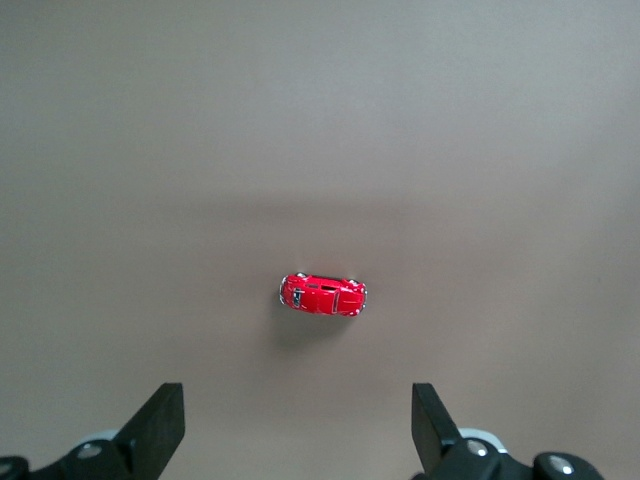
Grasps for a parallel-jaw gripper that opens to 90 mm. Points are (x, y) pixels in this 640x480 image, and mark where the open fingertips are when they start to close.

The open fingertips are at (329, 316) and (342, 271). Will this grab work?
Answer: Yes

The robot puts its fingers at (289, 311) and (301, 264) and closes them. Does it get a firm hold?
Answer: Yes

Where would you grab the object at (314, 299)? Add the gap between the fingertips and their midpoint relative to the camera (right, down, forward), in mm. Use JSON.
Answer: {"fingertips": [[323, 315], [332, 268]], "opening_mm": 66, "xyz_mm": [6, 61, 494]}

